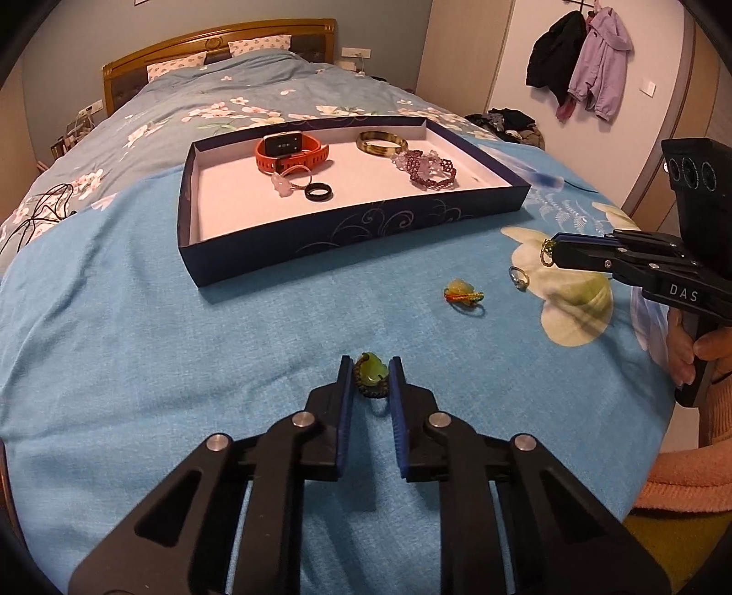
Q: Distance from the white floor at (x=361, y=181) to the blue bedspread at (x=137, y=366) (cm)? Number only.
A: 23
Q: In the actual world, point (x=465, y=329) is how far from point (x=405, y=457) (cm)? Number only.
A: 10
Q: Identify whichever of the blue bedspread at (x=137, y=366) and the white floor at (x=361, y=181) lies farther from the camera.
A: white floor
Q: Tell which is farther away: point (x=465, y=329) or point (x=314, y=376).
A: point (x=465, y=329)
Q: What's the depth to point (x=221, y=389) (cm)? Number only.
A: 11
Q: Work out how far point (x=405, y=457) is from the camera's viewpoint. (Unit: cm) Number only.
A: 7
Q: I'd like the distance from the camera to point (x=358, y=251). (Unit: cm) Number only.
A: 18
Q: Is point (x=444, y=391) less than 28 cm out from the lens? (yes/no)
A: Yes.
